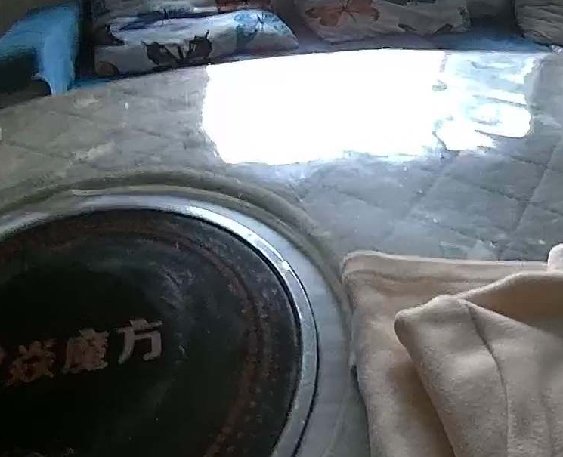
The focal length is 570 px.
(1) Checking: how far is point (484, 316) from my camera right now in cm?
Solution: Around 18.9 cm.
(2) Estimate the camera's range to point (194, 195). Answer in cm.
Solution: Around 32.6 cm.
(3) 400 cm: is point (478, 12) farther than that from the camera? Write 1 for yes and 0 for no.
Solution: 0
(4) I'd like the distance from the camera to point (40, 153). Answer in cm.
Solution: Around 39.6 cm.
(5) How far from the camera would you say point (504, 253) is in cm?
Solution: Around 26.4 cm.
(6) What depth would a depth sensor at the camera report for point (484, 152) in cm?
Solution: Around 35.8 cm.
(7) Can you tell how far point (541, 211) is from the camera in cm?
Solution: Around 29.8 cm.
